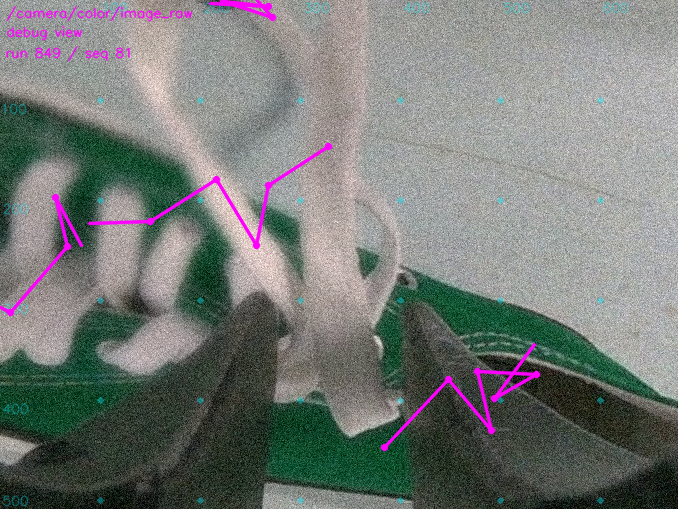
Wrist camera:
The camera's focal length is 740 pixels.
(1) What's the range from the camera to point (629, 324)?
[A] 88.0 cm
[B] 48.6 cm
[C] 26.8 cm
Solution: C
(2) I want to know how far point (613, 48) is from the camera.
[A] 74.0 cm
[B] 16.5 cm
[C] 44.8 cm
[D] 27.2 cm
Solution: D
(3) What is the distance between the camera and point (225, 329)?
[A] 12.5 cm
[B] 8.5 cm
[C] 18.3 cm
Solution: A
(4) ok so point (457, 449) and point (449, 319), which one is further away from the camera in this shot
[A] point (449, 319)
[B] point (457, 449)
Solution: A
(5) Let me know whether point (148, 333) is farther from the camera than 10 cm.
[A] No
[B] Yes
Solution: B
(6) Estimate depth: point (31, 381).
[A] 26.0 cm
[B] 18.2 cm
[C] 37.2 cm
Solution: B
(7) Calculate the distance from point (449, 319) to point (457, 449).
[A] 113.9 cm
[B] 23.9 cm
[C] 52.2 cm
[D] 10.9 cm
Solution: D
